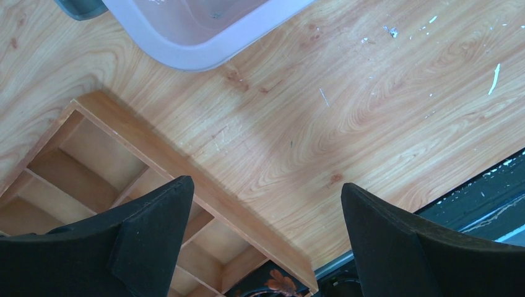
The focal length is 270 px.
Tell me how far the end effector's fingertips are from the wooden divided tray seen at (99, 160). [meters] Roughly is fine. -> About 0.24 m.
